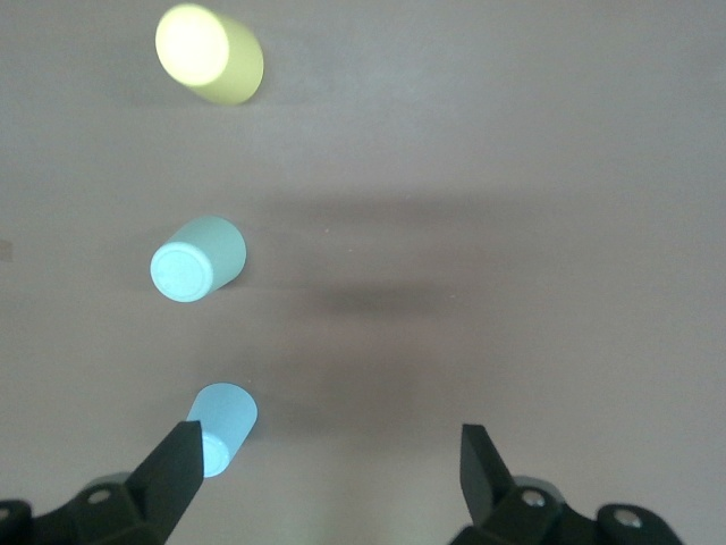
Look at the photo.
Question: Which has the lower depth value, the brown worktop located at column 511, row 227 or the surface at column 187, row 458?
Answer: The surface at column 187, row 458

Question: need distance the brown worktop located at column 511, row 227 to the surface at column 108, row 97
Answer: 16.6 in

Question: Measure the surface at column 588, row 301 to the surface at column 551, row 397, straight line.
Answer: 5.0 in

